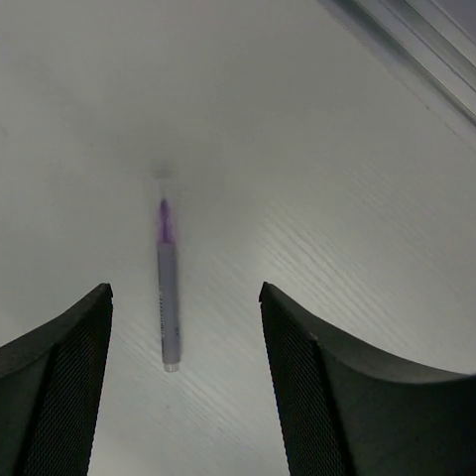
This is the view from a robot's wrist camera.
Tell me the distance from the viewpoint to the purple pen at (167, 250). A rough figure will do. Answer in a sentence.
Answer:
Along the camera's viewing axis, the purple pen at (167, 250) is 0.24 m out.
left or right of the jaws: the purple pen at (167, 250)
Answer in a sentence.
Answer:
To center on the purple pen at (167, 250), the arm must translate left.
